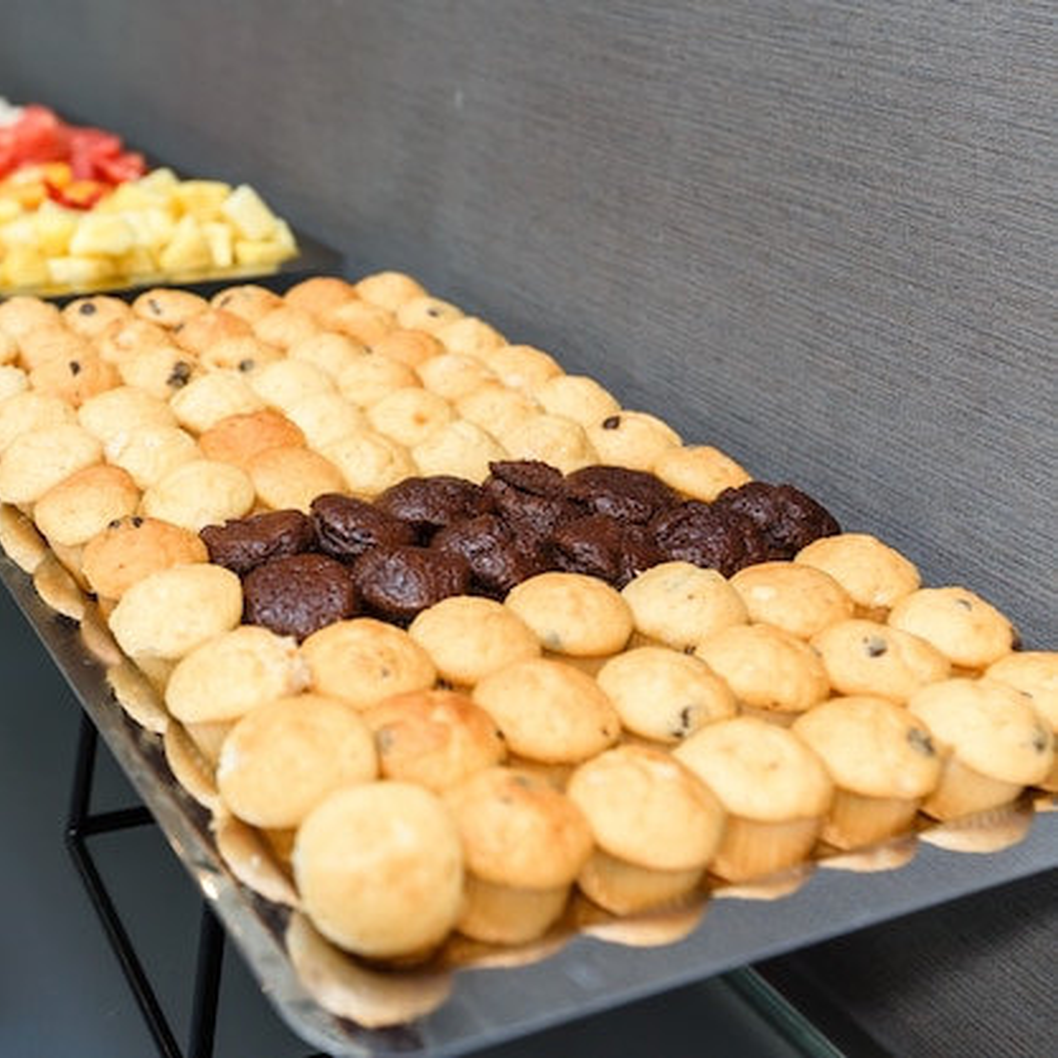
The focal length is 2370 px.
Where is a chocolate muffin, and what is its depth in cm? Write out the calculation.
Position in the image: (780, 516)
Edges: (721, 493), (835, 534)
Size in the image = sqrt((835 - 721)^2 + (534 - 493)^2) = 121 px
Physical size ≈ 5.1 cm
Depth = focal length * physical size / size in the image = 2370 * 5.1 / 121 = 99.9 cm
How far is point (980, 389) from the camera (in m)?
0.96
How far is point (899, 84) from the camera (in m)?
0.98
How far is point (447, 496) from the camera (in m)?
0.99
